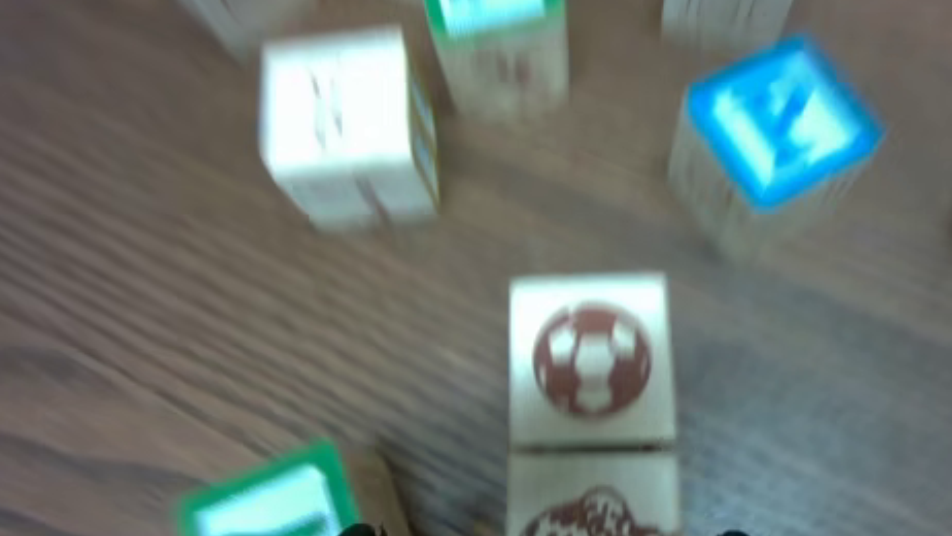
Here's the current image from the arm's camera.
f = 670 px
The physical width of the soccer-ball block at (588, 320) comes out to 0.029 m.
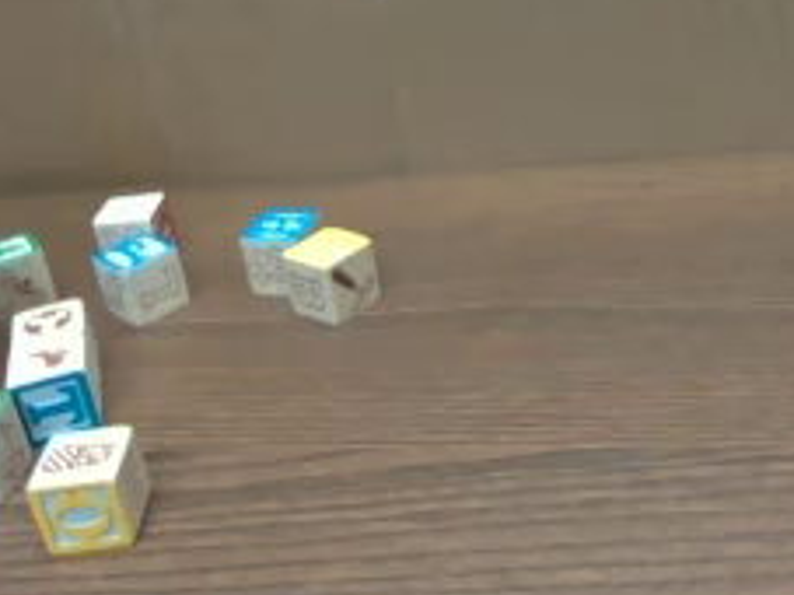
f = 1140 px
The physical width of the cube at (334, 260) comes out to 0.038 m.
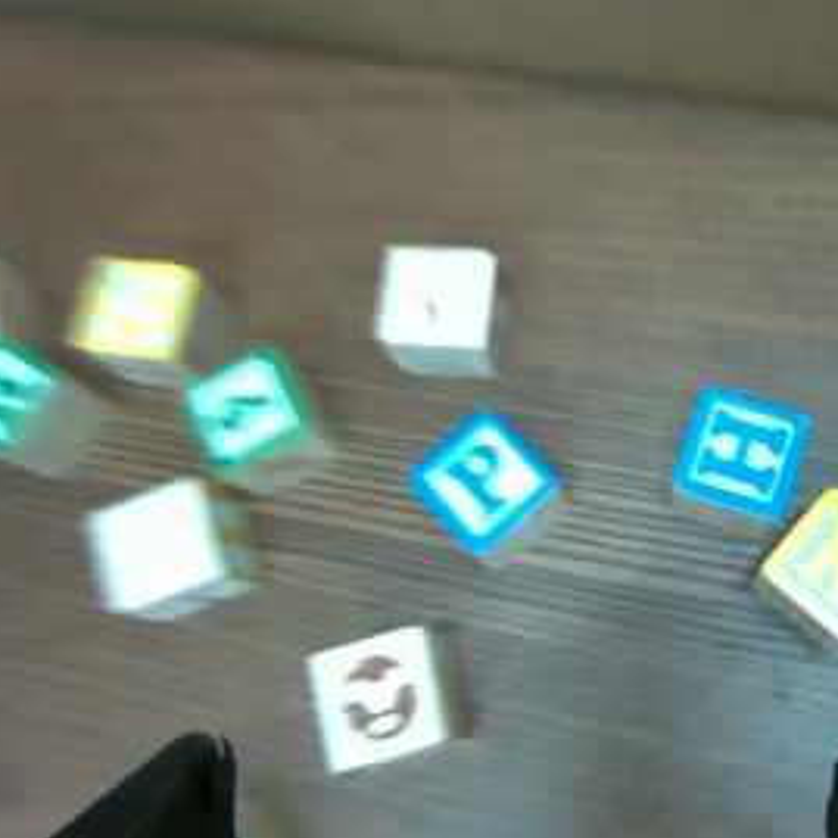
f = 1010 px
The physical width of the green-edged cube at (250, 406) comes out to 0.034 m.
